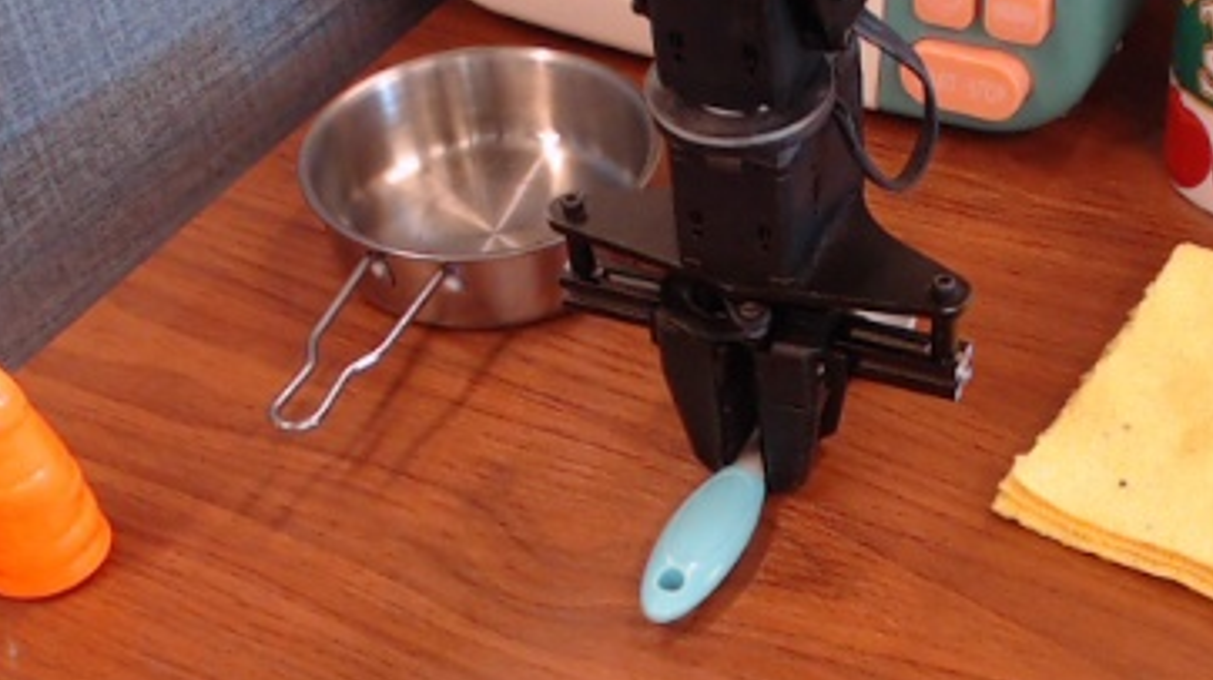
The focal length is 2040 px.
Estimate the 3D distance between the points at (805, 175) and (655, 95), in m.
0.037
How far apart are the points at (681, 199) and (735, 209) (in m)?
0.013
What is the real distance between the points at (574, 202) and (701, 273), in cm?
4.1
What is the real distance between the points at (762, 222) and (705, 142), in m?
0.028
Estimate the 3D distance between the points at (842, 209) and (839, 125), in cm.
2.3
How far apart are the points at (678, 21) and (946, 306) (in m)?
0.085
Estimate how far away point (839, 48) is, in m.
0.417
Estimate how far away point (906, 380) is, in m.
0.467
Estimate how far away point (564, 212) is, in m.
0.473
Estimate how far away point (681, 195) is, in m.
0.443
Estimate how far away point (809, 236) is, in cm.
45.2
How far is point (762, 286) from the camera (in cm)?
45.3
